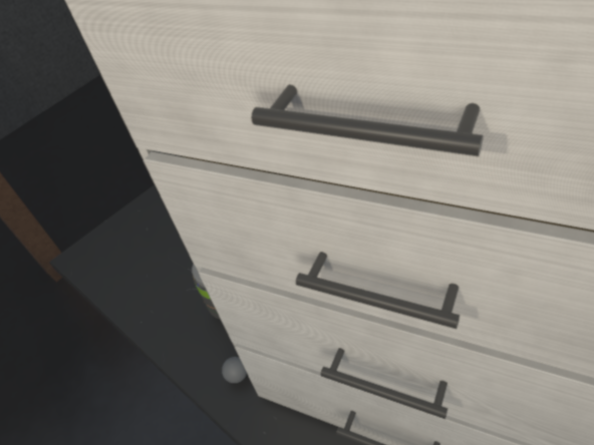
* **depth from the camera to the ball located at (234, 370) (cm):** 77.8
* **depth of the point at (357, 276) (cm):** 42.9
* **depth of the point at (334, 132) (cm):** 27.6
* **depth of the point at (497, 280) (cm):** 35.9
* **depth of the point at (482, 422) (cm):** 52.6
